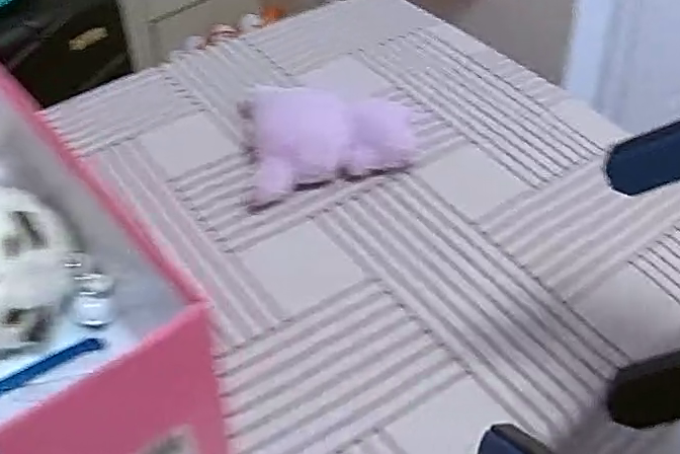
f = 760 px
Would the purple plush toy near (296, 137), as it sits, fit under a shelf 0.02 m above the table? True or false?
False

